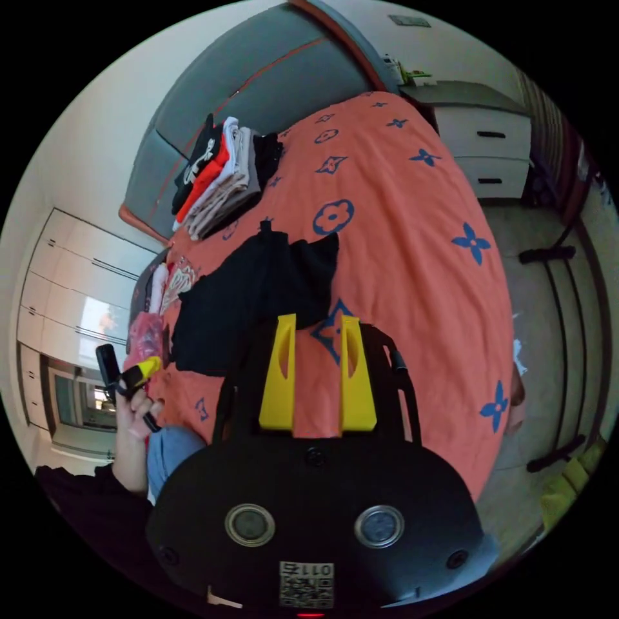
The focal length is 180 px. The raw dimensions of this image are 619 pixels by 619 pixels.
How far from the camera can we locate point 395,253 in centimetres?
19.0

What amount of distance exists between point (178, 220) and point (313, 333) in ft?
2.099

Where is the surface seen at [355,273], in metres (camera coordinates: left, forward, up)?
(-0.055, 0.216, 0.051)

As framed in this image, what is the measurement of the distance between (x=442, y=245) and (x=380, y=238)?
7.6 centimetres

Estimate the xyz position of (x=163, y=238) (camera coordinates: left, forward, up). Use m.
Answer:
(1.415, 1.298, 0.736)

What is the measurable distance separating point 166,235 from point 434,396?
79.31 inches

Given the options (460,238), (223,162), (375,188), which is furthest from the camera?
(223,162)

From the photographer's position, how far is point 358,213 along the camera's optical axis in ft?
0.771

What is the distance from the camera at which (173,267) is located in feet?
3.070

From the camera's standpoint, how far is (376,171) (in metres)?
0.231

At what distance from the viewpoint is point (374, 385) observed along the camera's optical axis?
0.072 meters

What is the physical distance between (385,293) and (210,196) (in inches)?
21.47

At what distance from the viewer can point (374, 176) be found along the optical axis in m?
0.232

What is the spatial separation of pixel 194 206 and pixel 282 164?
302 mm

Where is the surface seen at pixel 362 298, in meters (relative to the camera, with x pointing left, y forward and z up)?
(-0.059, 0.203, 0.019)

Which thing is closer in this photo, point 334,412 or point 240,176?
point 334,412

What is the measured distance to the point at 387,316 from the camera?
0.182 metres

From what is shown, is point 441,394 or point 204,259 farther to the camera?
point 204,259

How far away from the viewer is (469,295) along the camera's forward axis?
0.457 ft

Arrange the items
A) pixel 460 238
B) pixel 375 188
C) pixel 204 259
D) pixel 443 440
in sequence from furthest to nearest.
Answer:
pixel 204 259 → pixel 375 188 → pixel 460 238 → pixel 443 440

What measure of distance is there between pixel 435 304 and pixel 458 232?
9.5 centimetres

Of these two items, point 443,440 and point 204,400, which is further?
point 204,400

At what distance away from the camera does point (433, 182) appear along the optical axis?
17.6 centimetres
